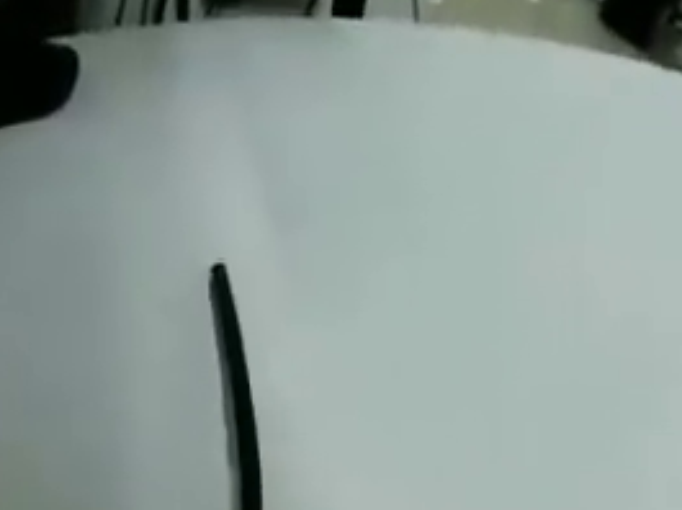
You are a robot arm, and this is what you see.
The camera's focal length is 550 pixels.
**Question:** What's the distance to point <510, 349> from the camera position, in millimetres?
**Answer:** About 208mm.

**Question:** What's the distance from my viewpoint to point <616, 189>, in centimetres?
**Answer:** Its depth is about 30.3cm.

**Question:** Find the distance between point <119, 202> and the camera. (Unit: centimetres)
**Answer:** Close to 22.2cm.

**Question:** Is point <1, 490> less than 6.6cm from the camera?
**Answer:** No

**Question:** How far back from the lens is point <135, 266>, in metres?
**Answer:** 0.201m from the camera.

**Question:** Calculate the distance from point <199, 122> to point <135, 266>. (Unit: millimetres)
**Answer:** Roughly 99mm in a straight line.

